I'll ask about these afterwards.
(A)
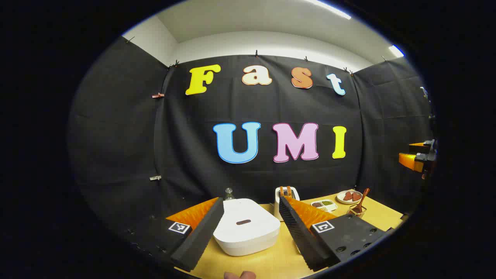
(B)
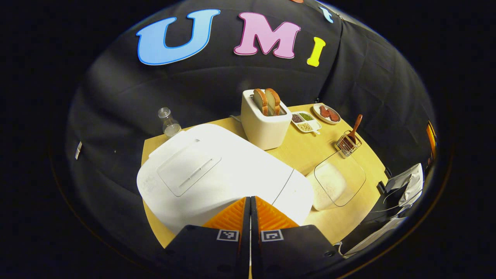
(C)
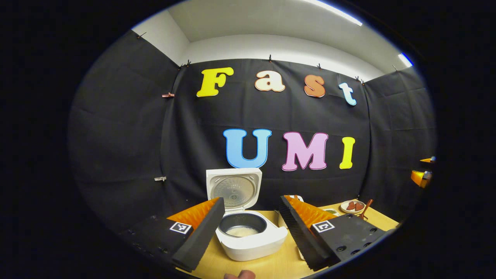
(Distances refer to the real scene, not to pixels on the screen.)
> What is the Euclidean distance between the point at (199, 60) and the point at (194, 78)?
270 mm
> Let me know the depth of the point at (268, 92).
849 mm
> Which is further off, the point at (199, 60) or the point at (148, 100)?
the point at (199, 60)
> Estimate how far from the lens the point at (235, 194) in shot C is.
504 mm
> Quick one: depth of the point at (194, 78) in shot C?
873 mm
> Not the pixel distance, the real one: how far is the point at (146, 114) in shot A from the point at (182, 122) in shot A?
326 mm
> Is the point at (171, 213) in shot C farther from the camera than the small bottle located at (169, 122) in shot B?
yes
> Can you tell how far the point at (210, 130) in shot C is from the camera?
836 mm
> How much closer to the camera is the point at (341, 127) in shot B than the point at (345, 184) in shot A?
166 mm
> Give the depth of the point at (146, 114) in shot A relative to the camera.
685 mm
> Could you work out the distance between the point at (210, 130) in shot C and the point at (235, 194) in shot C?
530 mm
